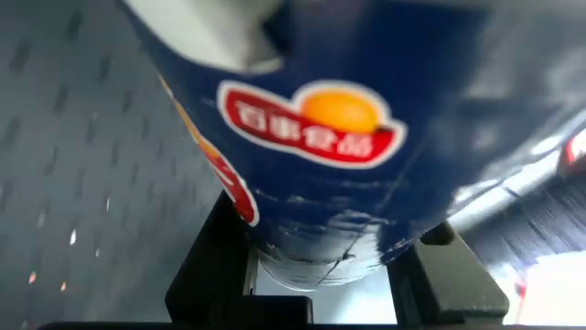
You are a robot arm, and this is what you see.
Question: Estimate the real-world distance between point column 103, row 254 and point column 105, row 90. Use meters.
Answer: approximately 0.125 meters

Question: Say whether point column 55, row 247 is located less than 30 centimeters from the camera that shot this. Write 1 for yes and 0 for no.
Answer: 1

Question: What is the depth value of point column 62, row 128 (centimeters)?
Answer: approximately 14.7 centimeters

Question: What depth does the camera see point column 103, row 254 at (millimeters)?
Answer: approximately 215 millimeters

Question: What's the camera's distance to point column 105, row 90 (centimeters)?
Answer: approximately 15.6 centimeters

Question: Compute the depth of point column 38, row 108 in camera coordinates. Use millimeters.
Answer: approximately 134 millimeters

